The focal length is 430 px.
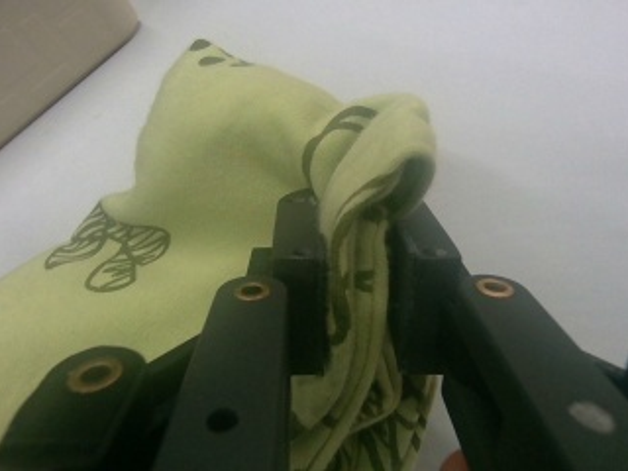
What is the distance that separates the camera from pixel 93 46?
0.31 meters

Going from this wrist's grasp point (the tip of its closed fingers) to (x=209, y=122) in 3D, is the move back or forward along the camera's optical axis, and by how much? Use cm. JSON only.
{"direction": "forward", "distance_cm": 3.4}

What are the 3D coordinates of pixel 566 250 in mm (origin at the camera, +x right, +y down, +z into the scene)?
(75, 4, 126)

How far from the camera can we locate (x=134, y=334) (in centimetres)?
15.0

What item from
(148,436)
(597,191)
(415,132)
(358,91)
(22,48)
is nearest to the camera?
(148,436)

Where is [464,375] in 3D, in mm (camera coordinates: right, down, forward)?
(26, 24, 72)

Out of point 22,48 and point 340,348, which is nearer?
point 340,348

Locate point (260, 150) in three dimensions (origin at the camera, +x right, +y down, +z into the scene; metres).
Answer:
(-0.017, -0.027, 0.137)

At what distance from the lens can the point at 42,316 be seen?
0.17 meters

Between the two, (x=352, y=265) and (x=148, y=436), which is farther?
(x=352, y=265)

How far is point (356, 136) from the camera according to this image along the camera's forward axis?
102 millimetres

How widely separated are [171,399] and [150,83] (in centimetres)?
26.3

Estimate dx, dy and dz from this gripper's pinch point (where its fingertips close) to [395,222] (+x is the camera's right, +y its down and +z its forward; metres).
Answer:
(0.008, -0.009, -0.020)

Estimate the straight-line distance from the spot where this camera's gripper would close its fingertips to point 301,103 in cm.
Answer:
5.2

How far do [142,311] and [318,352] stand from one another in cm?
9.8

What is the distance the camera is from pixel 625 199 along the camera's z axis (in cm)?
13.0

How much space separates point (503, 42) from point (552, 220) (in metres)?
0.10

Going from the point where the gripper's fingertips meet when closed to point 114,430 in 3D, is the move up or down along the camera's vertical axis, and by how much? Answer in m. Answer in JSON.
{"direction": "down", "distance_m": 0.017}

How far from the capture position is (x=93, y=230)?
19.1 centimetres

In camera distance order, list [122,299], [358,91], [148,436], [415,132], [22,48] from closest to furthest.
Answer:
[148,436] < [415,132] < [122,299] < [358,91] < [22,48]

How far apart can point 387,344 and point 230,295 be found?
3.7 cm

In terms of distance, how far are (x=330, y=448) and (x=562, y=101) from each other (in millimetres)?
150

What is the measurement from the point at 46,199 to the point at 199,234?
0.428ft

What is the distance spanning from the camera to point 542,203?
0.14 metres

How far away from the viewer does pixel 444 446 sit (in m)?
0.09

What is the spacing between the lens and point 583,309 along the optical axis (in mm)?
115

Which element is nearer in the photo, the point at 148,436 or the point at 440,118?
the point at 148,436
